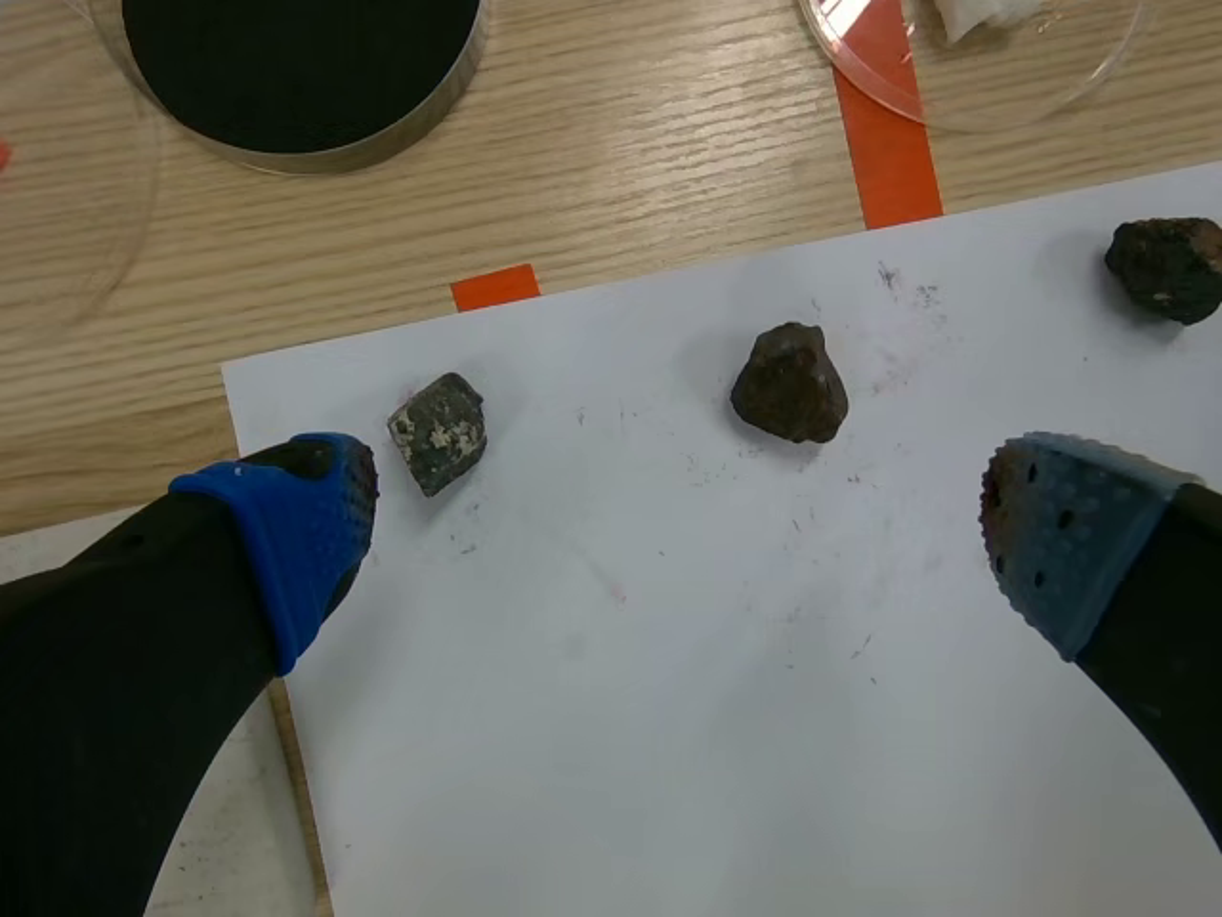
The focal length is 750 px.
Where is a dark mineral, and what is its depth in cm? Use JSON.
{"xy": [791, 396], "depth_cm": 16.6}
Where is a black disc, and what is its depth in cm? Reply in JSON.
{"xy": [260, 75], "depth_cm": 17.2}
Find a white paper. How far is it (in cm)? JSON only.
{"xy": [684, 663], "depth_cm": 18.1}
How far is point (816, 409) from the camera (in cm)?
16.7
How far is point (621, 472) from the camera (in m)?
0.181
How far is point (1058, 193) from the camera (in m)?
0.187
